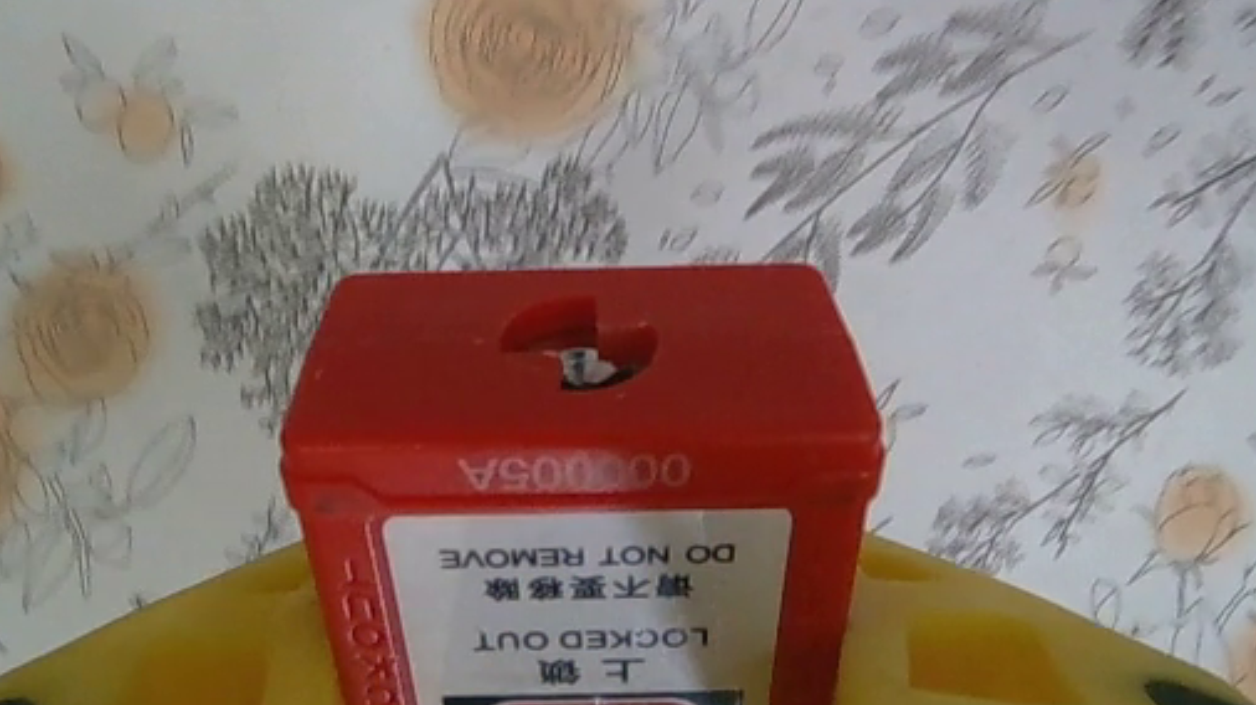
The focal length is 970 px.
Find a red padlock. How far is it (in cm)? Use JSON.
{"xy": [584, 490], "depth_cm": 6.1}
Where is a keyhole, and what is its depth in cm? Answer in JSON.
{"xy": [599, 356], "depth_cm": 6.9}
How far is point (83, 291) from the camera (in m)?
0.191
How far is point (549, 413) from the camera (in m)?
0.061
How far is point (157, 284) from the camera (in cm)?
19.1
